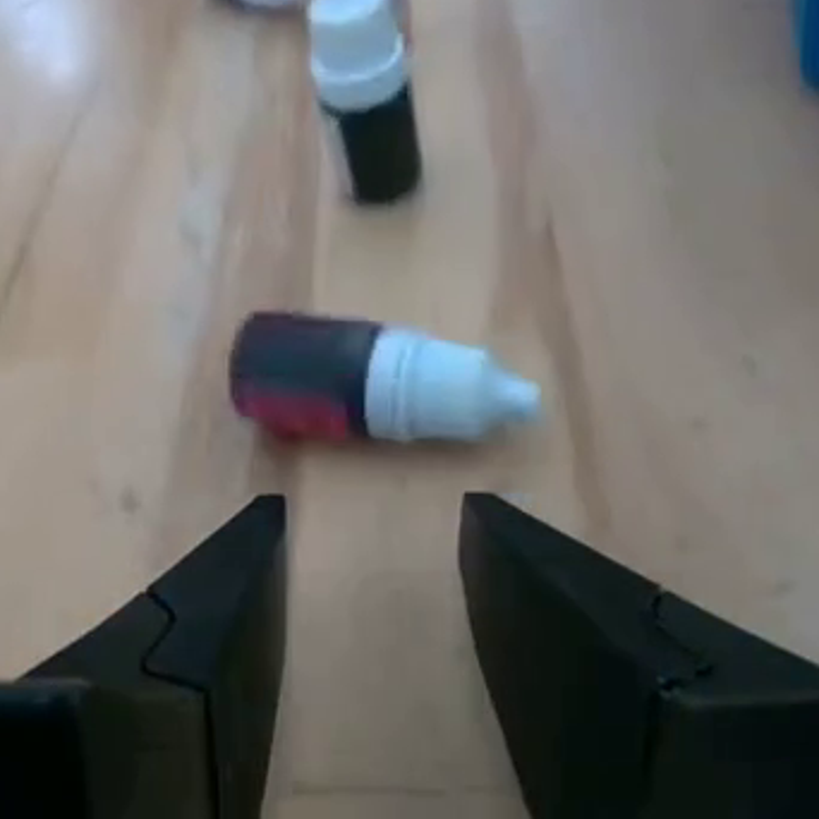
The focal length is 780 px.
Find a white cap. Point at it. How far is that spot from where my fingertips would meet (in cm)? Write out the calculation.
Where the fingertips would meet: pixel (371, 529), depth ≈ 10.9 cm
White cap: pixel (353, 25), depth ≈ 13.6 cm
Ahead = object depth - fingertip depth = 13.6 - 10.9 = 2.7 cm
Right of the fingertips ≈ -0.1 cm
Down from the fingertips ≈ -8.4 cm
Distance = √(ahead² + right² + down²) = √(2.7² + (-0.1)² + (-8.4)²) = 8.8 cm
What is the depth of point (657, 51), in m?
0.17
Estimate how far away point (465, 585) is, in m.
0.10
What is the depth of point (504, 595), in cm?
8.9
